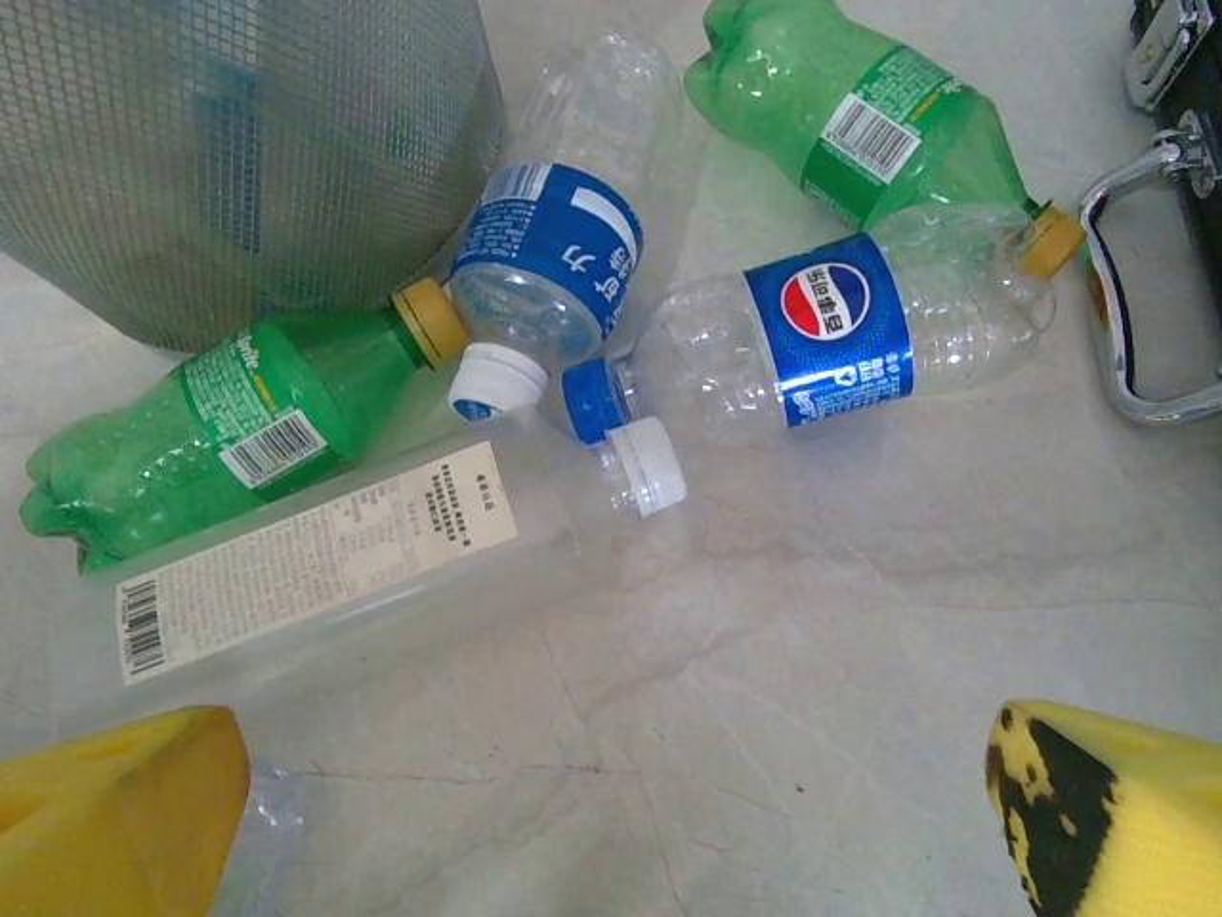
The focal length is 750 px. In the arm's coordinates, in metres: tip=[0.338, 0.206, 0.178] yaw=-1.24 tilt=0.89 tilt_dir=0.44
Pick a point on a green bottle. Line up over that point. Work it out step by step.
Green bottle: pixel (260, 415)
Spot straight below the gripper: (678, 781)
Gap right in the image ~ -0.131 m
Gap up in the image ~ 0.112 m
Image right, in the arm's axes = (cos(yaw), sin(yaw)) = (cos(-1.24), sin(-1.24)) = (0.325, -0.946)
Image up, in the arm's axes = (-sin(yaw), cos(yaw)) = (0.946, 0.325)
Move = gap right * image right + gap up * image up = -0.131 * (0.325, -0.946) + 0.112 * (0.946, 0.325) = (0.063, 0.160) m
Target = tip + move = (0.338, 0.206) + (0.063, 0.160) = (0.401, 0.366) m
Length of the move = sqrt(0.063**2 + 0.160**2) = 0.172 m
Lined up before moving (within 0.02 m)? 0.172 >= 0.02, so no
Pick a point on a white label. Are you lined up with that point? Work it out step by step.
White label: pixel (443, 511)
Spot straight below the gripper: (678, 781)
Gap right in the image ~ -0.064 m
Gap up in the image ~ 0.074 m
Image right, in the arm's axes = (cos(yaw), sin(yaw)) = (cos(-1.24), sin(-1.24)) = (0.325, -0.946)
Image up, in the arm's axes = (-sin(yaw), cos(yaw)) = (0.946, 0.325)
Move = gap right * image right + gap up * image up = -0.064 * (0.325, -0.946) + 0.074 * (0.946, 0.325) = (0.049, 0.085) m
Target = tip + move = (0.338, 0.206) + (0.049, 0.085) = (0.387, 0.291) m
Length of the move = sqrt(0.049**2 + 0.085**2) = 0.098 m
Lined up (within 0.02 m)? 0.098 >= 0.02, so no
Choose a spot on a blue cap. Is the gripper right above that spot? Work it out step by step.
Blue cap: pixel (592, 392)
Spot straight below the gripper: (678, 781)
Gap right in the image ~ -0.022 m
Gap up in the image ~ 0.123 m
Image right, in the arm's axes = (cos(yaw), sin(yaw)) = (cos(-1.24), sin(-1.24)) = (0.325, -0.946)
Image up, in the arm's axes = (-sin(yaw), cos(yaw)) = (0.946, 0.325)
Move = gap right * image right + gap up * image up = -0.022 * (0.325, -0.946) + 0.123 * (0.946, 0.325) = (0.109, 0.061) m
Target = tip + move = (0.338, 0.206) + (0.109, 0.061) = (0.447, 0.267) m
Length of the move = sqrt(0.109**2 + 0.061**2) = 0.125 m
Lined up (within 0.02 m)? 0.125 >= 0.02, so no
